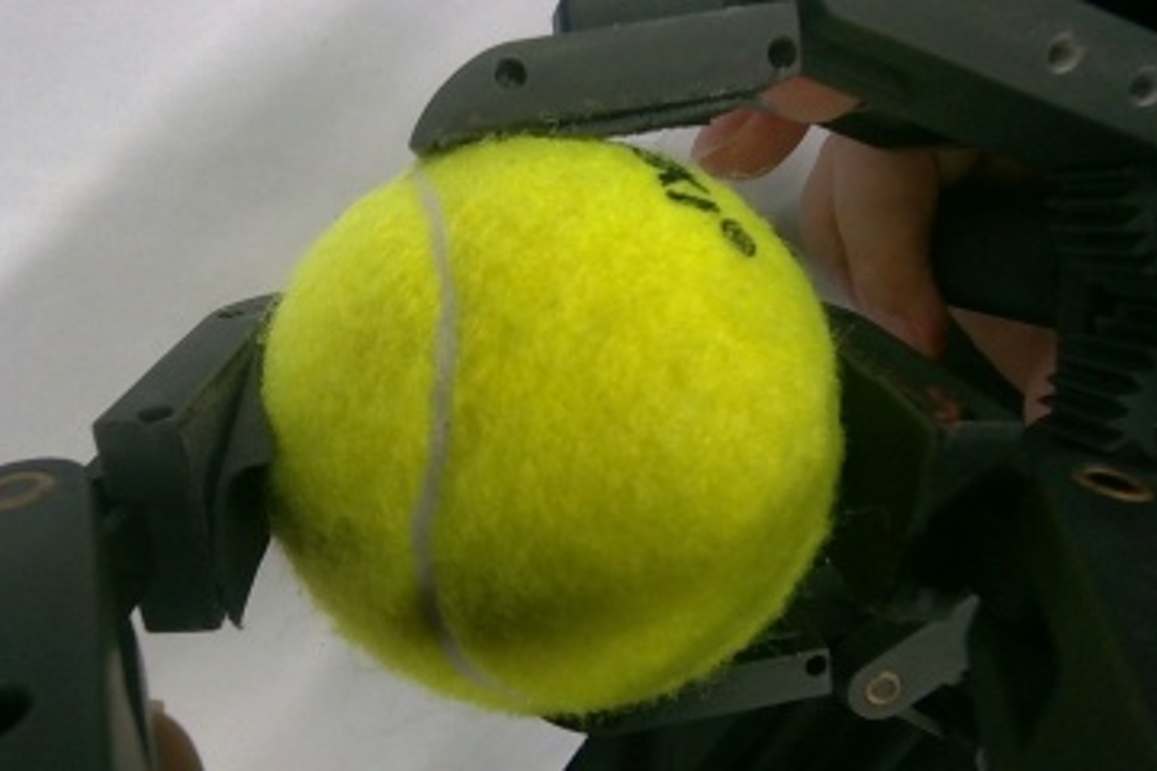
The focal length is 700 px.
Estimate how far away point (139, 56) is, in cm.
13.3
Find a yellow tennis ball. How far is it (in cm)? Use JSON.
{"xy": [538, 419], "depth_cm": 6.3}
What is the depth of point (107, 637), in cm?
5.3
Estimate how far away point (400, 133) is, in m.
0.154
